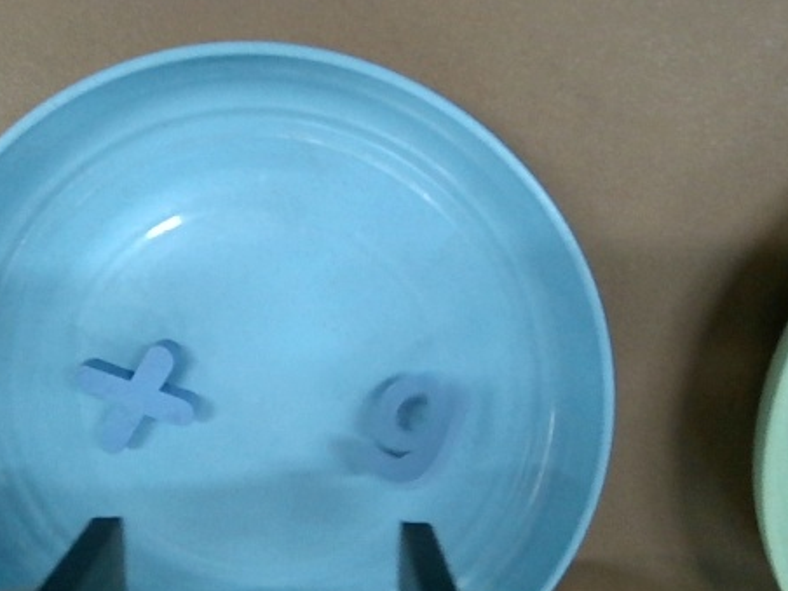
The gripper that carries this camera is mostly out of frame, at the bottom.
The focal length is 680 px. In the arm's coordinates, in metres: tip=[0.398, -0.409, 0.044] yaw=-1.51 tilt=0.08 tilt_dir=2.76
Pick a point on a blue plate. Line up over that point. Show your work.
Blue plate: pixel (250, 305)
Spot straight below the gripper: (275, 489)
Error right in the image ≈ -0.006 m
Error up in the image ≈ 0.059 m
Image right, in the arm's axes = (cos(yaw), sin(yaw)) = (cos(-1.51), sin(-1.51)) = (0.061, -0.998)
Image up, in the arm's axes = (-sin(yaw), cos(yaw)) = (0.998, 0.061)
Move = error right × image right + error up × image up = -0.006 × (0.061, -0.998) + 0.059 × (0.998, 0.061) = (0.059, 0.010) m
Target = tip + move = (0.398, -0.409) + (0.059, 0.010) = (0.457, -0.399) m
Distance to move = √(0.059² + 0.010²) = 0.060 m
Already lined up (within 0.02 m)? 0.060 ≥ 0.02, so no
